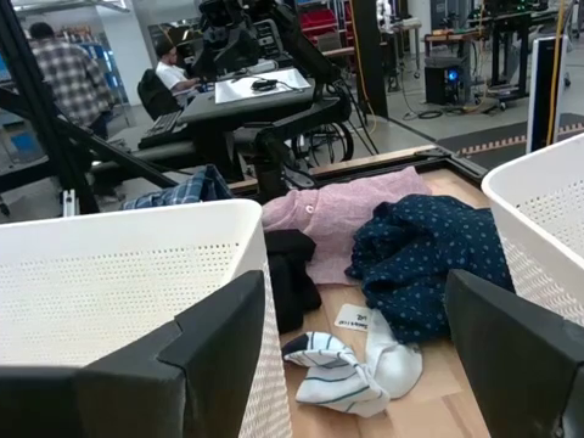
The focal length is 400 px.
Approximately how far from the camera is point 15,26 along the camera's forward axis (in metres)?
0.65

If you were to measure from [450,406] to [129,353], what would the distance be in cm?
33.2

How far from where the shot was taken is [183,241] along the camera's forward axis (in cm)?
24.0

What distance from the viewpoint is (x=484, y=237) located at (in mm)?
390

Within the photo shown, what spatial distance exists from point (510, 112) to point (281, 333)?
479.8 cm

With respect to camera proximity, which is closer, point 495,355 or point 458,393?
point 495,355

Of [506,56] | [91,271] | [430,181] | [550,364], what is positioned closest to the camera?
[550,364]

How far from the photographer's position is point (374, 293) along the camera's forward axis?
1.390ft

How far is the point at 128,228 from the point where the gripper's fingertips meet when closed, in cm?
17.7

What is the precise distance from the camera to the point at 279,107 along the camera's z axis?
1.08m

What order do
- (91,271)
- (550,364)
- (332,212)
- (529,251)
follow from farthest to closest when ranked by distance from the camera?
(332,212), (91,271), (529,251), (550,364)

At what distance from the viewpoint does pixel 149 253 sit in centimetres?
24.7

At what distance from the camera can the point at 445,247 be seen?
1.305 feet

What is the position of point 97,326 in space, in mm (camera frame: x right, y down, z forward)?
(-132, 74, 277)

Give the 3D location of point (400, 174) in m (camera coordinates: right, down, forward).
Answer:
(0.171, -0.069, 0.609)

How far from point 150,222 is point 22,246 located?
0.09 m

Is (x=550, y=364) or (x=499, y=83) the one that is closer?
(x=550, y=364)

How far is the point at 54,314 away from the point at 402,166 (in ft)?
2.39

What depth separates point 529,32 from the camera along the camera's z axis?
442.8 centimetres

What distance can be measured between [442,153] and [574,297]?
2.428 feet

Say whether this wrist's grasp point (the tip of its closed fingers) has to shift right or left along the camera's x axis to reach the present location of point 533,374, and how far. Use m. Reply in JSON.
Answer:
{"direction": "right", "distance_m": 0.025}

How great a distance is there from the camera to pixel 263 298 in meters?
0.10

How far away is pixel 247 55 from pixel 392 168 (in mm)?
397

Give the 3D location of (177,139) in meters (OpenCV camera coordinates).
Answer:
(-0.345, -0.241, 1.218)

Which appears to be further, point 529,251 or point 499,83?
point 499,83

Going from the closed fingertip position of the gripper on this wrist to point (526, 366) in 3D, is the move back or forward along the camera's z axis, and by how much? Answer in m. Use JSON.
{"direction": "back", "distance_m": 0.040}

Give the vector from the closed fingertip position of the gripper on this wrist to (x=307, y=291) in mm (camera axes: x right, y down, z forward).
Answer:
(1, 68, 368)
